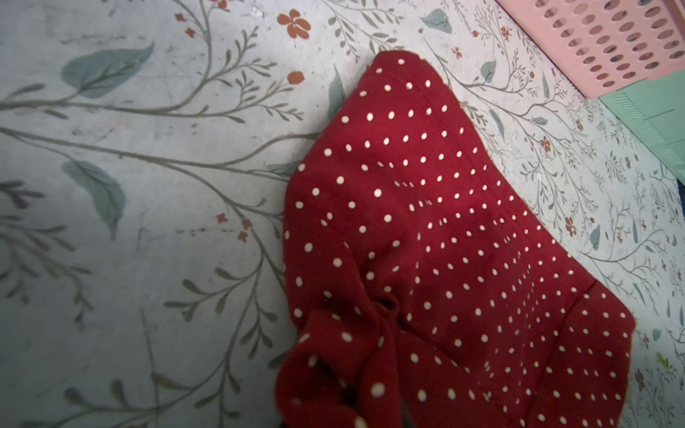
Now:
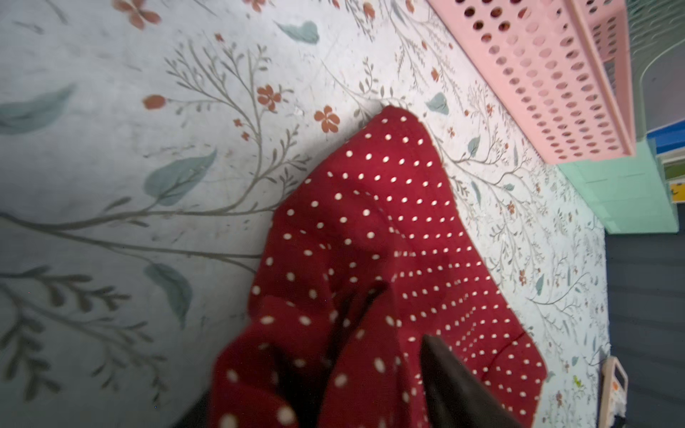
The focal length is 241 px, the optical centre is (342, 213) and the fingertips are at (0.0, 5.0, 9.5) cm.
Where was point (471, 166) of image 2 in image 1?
[488, 93]
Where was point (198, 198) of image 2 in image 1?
[132, 93]
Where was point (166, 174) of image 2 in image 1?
[90, 64]
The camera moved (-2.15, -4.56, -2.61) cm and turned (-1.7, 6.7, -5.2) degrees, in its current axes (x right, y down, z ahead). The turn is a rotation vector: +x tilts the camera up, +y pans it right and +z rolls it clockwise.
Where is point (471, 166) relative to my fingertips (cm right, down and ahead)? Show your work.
Match in image 1: (488, 93)
Lens distortion: small
Corrected for the turn = (488, 93) rotated by (1.7, -6.7, 5.2) degrees = (463, 104)
Shift in y = 104 - 166 = -62 px
Pixels from centre = 104 - 213 = -109 px
Depth = (focal length · move down - pixels from centre · move ahead) / shift = (241 · (-4.56) - (-109) · (-2.61)) / (-62) = (-1098.96 - 284.49) / (-62) = -1383.45 / (-62) = 22.3 cm
Right of the camera ≈ 12.0 cm
Down from the camera ≈ -4.0 cm
Offset = (right, down, depth) - fingertips = (12.0, -4.0, 22.3) - (0.0, 5.0, 9.5) = (12.0, -9.0, 12.8) cm
Would the fingertips close on that exact spot? no
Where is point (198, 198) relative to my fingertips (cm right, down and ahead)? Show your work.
Match in image 1: (132, 93)
Lens distortion: small
Corrected for the turn = (132, 93) rotated by (1.7, -6.7, 5.2) degrees = (86, 46)
Shift in y = 46 - 198 = -152 px
Pixels from centre = 46 - 213 = -167 px
Depth = (focal length · move down - pixels from centre · move ahead) / shift = (241 · (-4.56) - (-167) · (-2.61)) / (-152) = (-1098.96 - 435.87) / (-152) = -1534.83 / (-152) = 10.1 cm
Right of the camera = (x - centre x) · depth / focal length = (198 - 342) · 10.1 / 241 = -6.0 cm
Down from the camera = (y - centre y) · depth / focal length = (198 - 213) · 10.1 / 241 = -0.6 cm
Offset = (right, down, depth) - fingertips = (-6.0, -0.6, 10.1) - (0.0, 5.0, 9.5) = (-6.0, -5.6, 0.6) cm
Would the fingertips close on that exact spot? no
